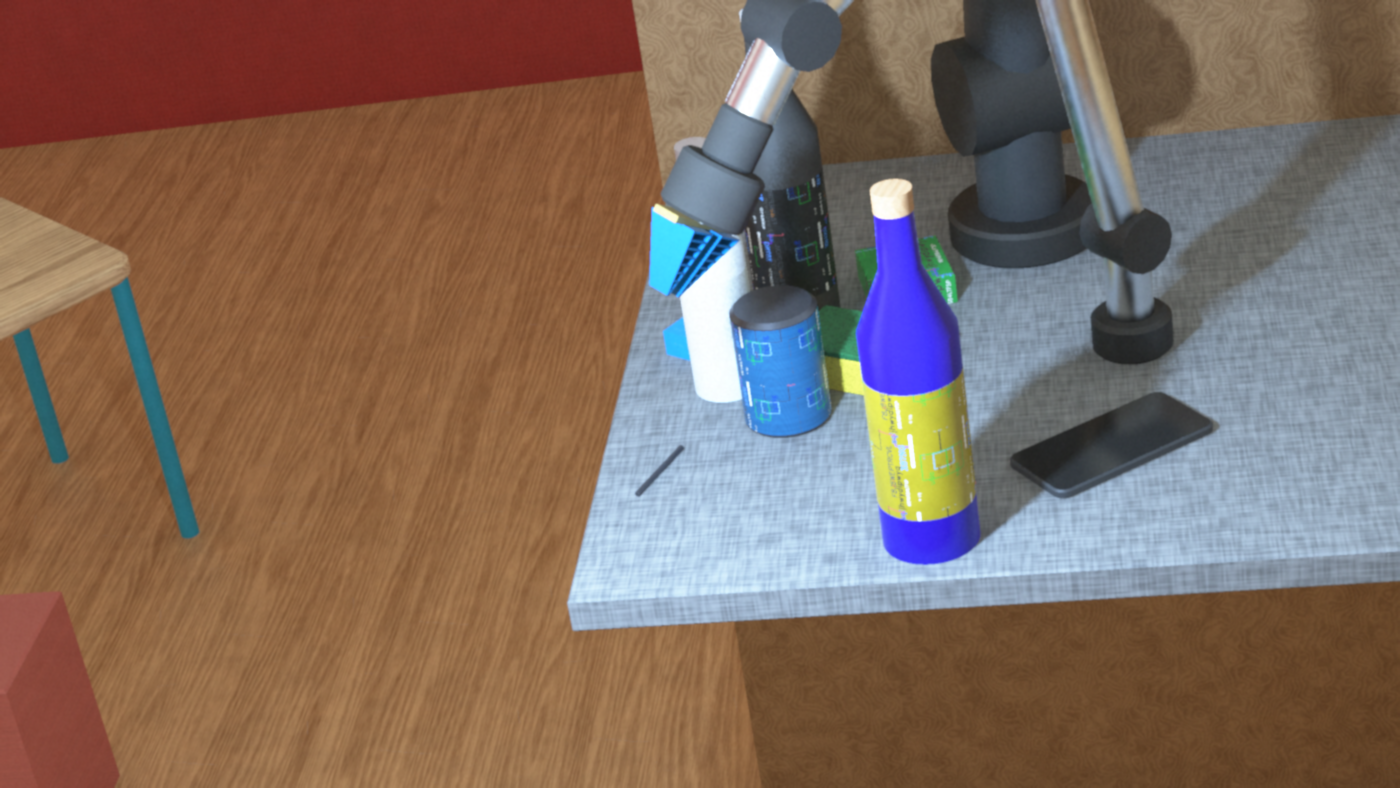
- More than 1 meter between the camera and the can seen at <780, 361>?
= yes
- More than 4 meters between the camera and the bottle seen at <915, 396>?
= no
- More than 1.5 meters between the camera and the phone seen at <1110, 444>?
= yes
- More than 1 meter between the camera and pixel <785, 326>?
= yes
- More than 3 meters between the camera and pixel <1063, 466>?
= no
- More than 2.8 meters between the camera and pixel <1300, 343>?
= no
